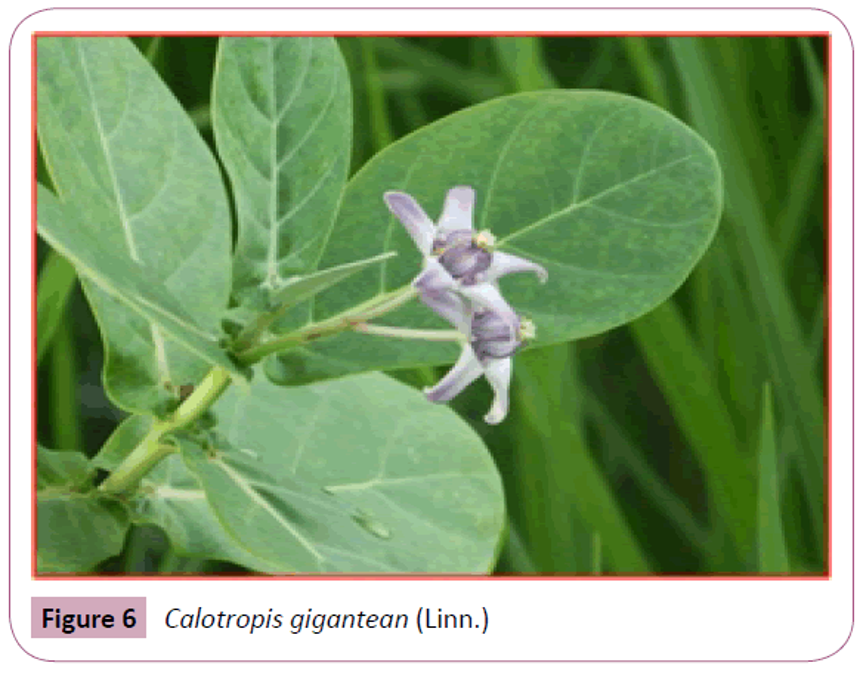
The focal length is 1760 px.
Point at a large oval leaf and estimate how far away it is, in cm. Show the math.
Pixel: (540, 211)
Edge pixels: (282, 358), (712, 163)
Apparent size = √((712 - 282)² + (358 - 163)²) = 472 px
Actual size ≈ 11.5 cm
Depth = focal length × actual size / apparent size = 1760 × 11.5 / 472 = 42.9 cm
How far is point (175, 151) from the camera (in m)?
0.46
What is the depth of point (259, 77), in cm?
44.1
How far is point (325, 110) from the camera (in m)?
0.44
